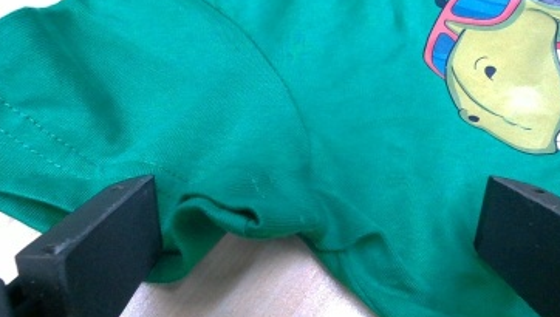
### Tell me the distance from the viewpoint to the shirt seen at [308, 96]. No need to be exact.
Somewhere near 11 centimeters.

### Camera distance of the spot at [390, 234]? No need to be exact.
8 centimeters or so.

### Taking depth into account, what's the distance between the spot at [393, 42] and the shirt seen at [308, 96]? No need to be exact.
It comes to 4 centimeters.

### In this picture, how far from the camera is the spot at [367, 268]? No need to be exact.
Roughly 8 centimeters.

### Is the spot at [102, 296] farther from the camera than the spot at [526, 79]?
no

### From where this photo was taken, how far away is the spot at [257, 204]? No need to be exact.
The camera is 9 centimeters from the spot at [257, 204].

